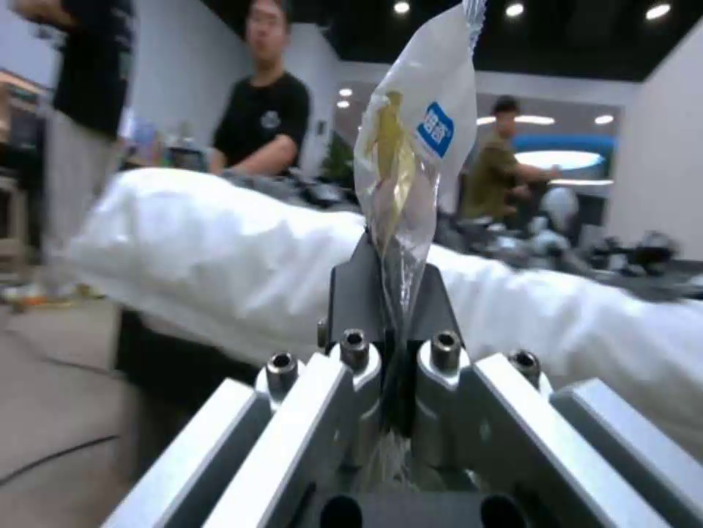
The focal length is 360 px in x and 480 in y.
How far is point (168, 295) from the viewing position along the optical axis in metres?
0.626

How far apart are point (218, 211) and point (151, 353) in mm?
299

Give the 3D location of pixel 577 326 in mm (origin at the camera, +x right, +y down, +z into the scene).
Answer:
(278, 58, 438)

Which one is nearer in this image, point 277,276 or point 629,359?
point 629,359

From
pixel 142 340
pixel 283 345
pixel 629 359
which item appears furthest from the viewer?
pixel 142 340

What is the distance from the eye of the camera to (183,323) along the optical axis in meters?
0.615

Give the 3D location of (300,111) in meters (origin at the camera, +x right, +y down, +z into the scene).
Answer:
(-0.219, -0.476, 1.476)

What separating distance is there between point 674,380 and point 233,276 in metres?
0.590

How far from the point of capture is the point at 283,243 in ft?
1.931

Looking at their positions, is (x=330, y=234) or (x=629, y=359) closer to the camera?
(x=629, y=359)

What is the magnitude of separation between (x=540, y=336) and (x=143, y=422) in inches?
32.06

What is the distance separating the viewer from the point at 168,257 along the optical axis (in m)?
0.632

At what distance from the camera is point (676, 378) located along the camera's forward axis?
0.385 metres

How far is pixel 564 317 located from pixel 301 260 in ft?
1.240

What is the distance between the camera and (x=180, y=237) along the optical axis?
0.634m

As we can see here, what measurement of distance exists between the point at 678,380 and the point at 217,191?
0.696 meters

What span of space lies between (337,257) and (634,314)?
40.1 centimetres

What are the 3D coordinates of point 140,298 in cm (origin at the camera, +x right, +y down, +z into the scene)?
(-39.6, 4.9, 65.9)

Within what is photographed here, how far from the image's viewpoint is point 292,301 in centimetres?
55.6

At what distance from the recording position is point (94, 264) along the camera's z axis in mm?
691

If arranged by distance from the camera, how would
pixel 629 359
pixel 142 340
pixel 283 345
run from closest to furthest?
1. pixel 629 359
2. pixel 283 345
3. pixel 142 340

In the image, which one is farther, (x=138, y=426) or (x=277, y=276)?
(x=138, y=426)

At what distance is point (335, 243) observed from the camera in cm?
58.9
